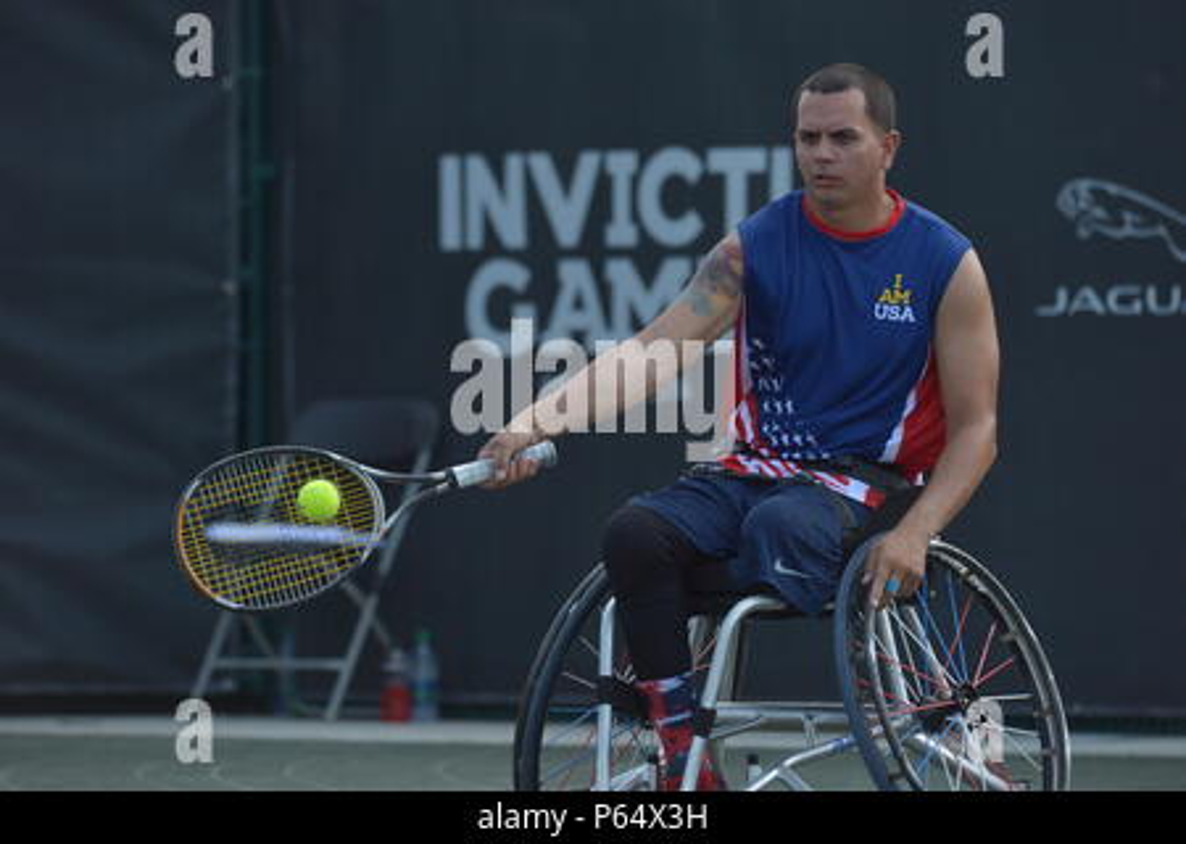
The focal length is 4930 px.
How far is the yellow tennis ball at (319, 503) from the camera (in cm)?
860.2
